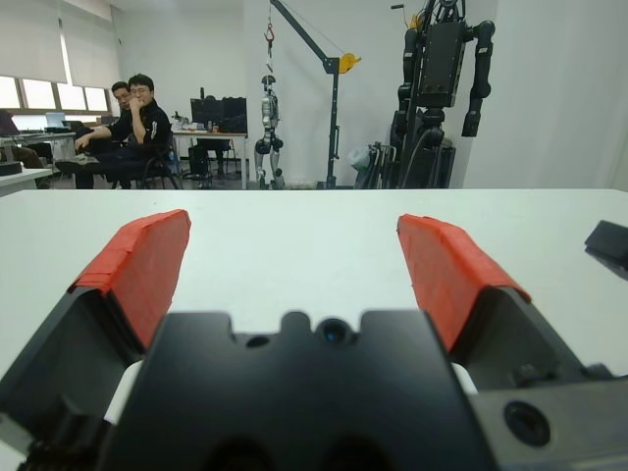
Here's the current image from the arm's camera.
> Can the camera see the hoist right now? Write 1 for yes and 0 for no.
1
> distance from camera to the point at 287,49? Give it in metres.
That's 3.24 m.
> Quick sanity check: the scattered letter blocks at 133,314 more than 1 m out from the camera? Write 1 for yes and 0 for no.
I don't see any scattered letter blocks in this image.
